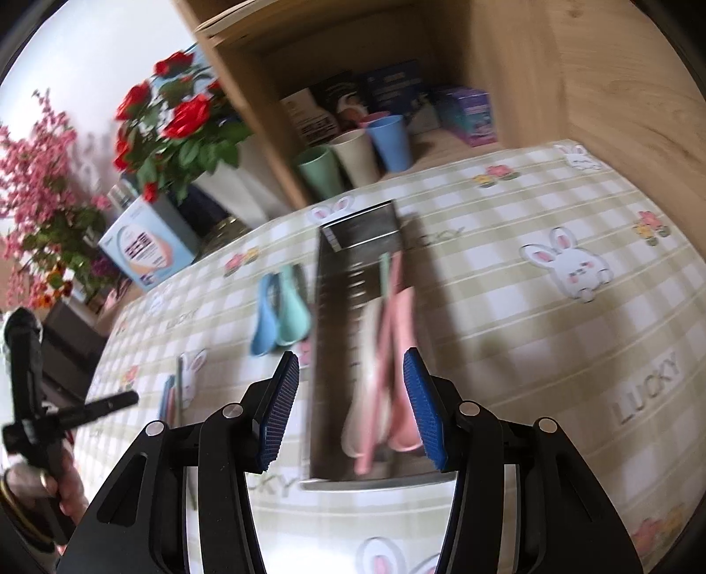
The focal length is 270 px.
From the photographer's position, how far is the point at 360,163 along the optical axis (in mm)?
457

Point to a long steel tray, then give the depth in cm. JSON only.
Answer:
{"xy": [336, 331], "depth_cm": 25.7}

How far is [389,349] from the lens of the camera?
0.208 meters

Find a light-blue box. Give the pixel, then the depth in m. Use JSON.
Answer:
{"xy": [146, 247], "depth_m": 0.580}

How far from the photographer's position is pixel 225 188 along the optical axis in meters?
0.422

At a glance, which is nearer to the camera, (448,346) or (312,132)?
(448,346)

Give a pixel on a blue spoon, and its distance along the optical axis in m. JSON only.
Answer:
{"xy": [264, 318], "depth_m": 0.299}

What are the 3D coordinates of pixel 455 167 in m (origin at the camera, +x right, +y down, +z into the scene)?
(0.174, -0.206, 0.387)

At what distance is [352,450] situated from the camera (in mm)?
158

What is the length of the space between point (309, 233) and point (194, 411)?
299 millimetres

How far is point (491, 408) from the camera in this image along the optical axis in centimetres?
15.9

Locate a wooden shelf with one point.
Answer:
(573,88)

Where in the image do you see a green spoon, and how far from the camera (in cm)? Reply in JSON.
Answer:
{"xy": [294, 309], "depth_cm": 29.2}

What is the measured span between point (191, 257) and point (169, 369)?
38.1 cm

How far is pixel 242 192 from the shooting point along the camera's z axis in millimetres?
436

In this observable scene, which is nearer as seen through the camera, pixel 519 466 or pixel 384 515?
pixel 519 466

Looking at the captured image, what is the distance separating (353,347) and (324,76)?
682 mm

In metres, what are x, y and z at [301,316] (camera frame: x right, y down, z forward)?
(-0.049, 0.024, 0.282)

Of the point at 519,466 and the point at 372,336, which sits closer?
the point at 519,466

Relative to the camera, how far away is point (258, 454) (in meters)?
0.065

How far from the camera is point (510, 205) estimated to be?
283 millimetres

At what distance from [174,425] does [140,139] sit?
16.58 inches
